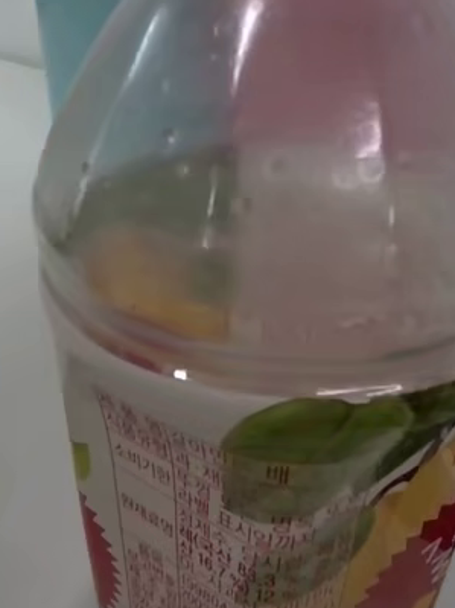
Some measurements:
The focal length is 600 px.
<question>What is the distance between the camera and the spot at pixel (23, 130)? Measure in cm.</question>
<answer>Approximately 50.9 centimeters</answer>
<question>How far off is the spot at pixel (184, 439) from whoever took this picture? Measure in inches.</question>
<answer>Approximately 2.7 inches</answer>
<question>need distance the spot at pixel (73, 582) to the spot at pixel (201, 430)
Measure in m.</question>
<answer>Approximately 0.149 meters</answer>
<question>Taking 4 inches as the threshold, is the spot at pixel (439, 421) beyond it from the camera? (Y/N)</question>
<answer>N</answer>
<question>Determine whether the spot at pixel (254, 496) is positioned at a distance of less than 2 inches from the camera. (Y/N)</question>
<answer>N</answer>
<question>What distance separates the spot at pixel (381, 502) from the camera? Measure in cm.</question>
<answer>Approximately 7.6 centimeters</answer>
